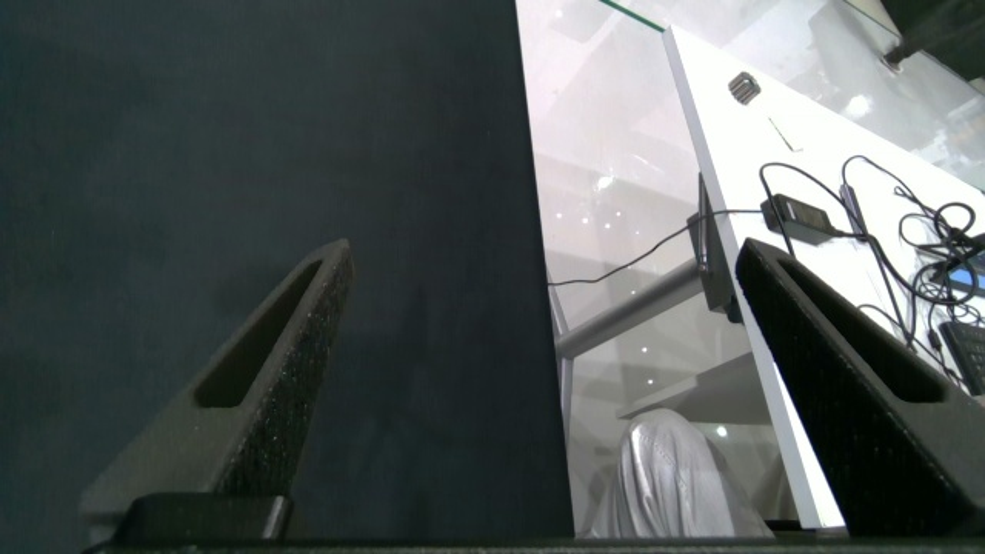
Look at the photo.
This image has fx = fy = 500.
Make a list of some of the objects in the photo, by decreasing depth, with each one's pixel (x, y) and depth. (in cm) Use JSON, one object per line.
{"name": "small black object", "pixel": [744, 88], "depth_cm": 86.5}
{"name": "small black object", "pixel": [858, 223], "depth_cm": 85.5}
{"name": "silver fabric cover", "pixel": [670, 480], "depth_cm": 79.4}
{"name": "white desk", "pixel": [733, 140], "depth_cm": 78.8}
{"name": "black power adapter", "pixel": [804, 222], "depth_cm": 71.4}
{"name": "small black object", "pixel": [899, 448], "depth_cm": 7.2}

